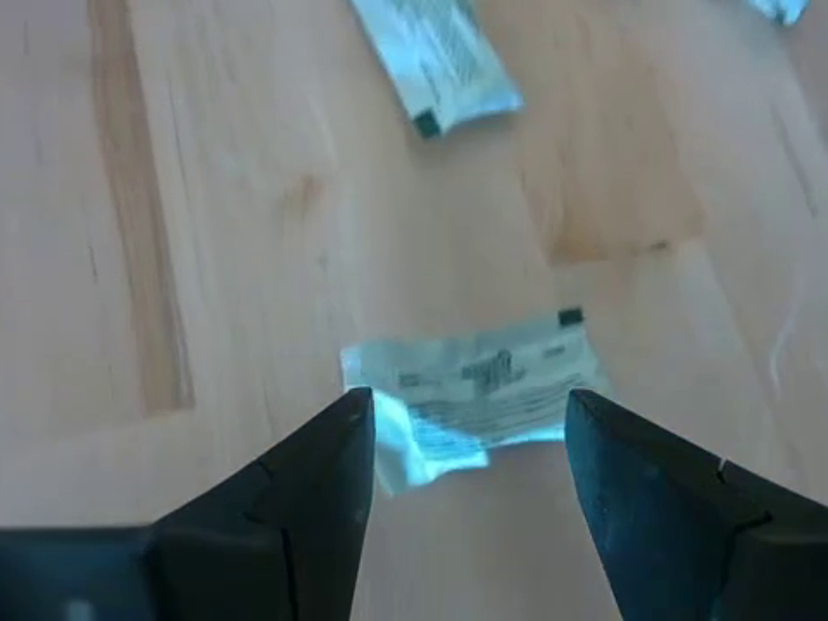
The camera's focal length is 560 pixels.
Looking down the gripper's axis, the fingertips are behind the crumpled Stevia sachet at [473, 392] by 1.4 centimeters.
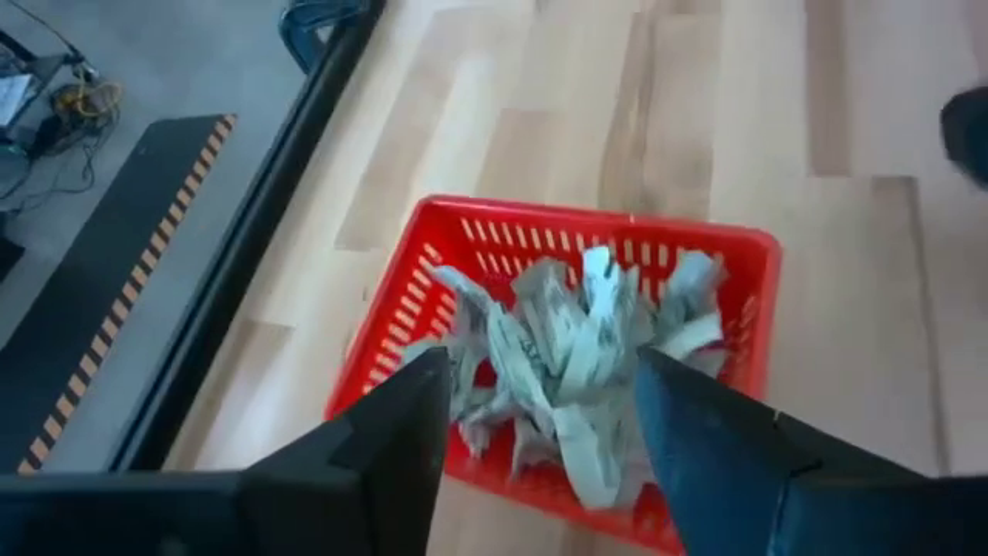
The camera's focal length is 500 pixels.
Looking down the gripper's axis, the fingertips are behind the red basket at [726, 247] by 8.3 centimeters.
